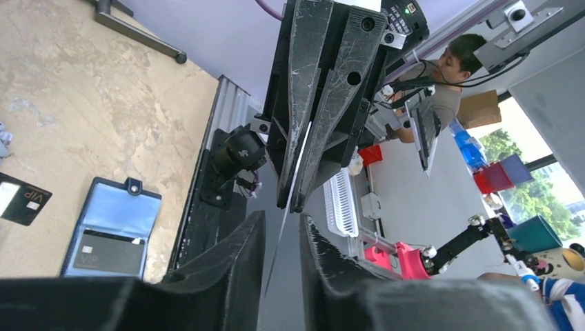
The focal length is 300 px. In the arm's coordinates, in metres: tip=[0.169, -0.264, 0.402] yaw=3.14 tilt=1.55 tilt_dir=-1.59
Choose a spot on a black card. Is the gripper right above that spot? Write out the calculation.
Black card: pixel (25, 198)
Spot straight below the gripper: (281, 216)
Offset right in the picture ~ -0.117 m
Offset up in the picture ~ 0.145 m
Picture right, in the arm's axes = (cos(yaw), sin(yaw)) = (cos(3.14), sin(3.14)) = (-1.000, 0.002)
Picture up, in the arm's axes = (-sin(yaw), cos(yaw)) = (-0.002, -1.000)
Move = offset right * picture right + offset up * picture up = -0.117 * (-1.000, 0.002) + 0.145 * (-0.002, -1.000) = (0.117, -0.145) m
Goal = tip + move = (0.169, -0.264) + (0.117, -0.145) = (0.286, -0.409) m
Length of the move = sqrt(0.117**2 + (-0.145)**2) = 0.186 m
Lined up (within 0.02 m)? 0.186 >= 0.02, so no
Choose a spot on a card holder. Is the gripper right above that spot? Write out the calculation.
Card holder: pixel (108, 245)
Spot straight below the gripper: (281, 216)
Offset right in the picture ~ -0.003 m
Offset up in the picture ~ 0.113 m, after correcting for the viewing angle (in raw pixels, the point is below the landing spot)
Picture right, in the arm's axes = (cos(yaw), sin(yaw)) = (cos(3.14), sin(3.14)) = (-1.000, 0.002)
Picture up, in the arm's axes = (-sin(yaw), cos(yaw)) = (-0.002, -1.000)
Move = offset right * picture right + offset up * picture up = -0.003 * (-1.000, 0.002) + 0.113 * (-0.002, -1.000) = (0.003, -0.113) m
Goal = tip + move = (0.169, -0.264) + (0.003, -0.113) = (0.172, -0.377) m
Length of the move = sqrt(0.003**2 + (-0.113)**2) = 0.113 m
Lined up (within 0.02 m)? 0.113 >= 0.02, so no
